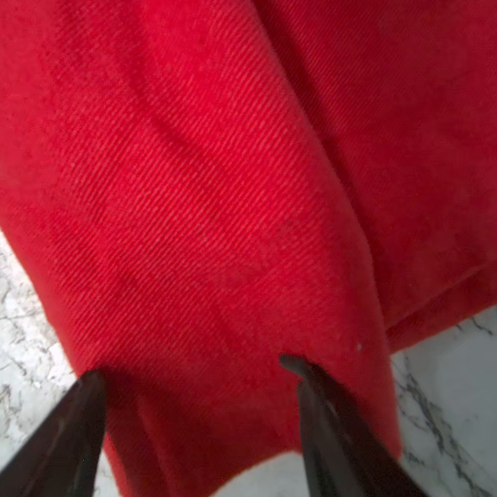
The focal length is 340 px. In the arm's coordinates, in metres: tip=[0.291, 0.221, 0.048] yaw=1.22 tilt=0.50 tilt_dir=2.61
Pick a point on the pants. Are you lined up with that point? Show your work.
Pants: at (201, 143)
Going straight down, the gripper lands at: (203, 391)
Error right in the picture ≈ -0.002 m
Error up in the picture ≈ 0.064 m
Picture right, in the arm's axes = (cos(yaw), sin(yaw)) = (cos(1.22), sin(1.22)) = (0.344, 0.939)
Picture up, in the arm's axes = (-sin(yaw), cos(yaw)) = (-0.939, 0.344)
Move = error right × picture right + error up × picture up = -0.002 × (0.344, 0.939) + 0.064 × (-0.939, 0.344) = (-0.061, 0.020) m
New position = tip + move = (0.291, 0.221) + (-0.061, 0.020) = (0.230, 0.241) m
Distance to move = √((-0.061)² + 0.020²) = 0.064 m
Lined up (within 0.02 m)? 0.064 ≥ 0.02, so no
